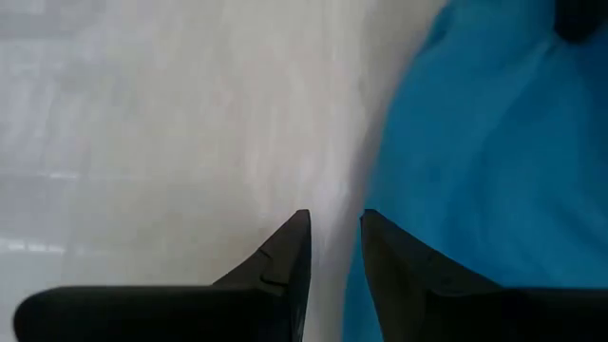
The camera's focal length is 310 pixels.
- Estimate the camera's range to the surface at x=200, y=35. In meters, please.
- Around 0.179 m.
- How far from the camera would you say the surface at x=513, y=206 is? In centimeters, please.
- Around 16.5 cm.
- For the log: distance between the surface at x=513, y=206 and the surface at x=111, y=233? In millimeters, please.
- Around 211 mm.
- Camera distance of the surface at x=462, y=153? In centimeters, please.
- Around 16.4 cm.
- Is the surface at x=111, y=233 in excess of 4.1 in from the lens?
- Yes.
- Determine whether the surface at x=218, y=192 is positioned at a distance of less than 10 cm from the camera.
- No.
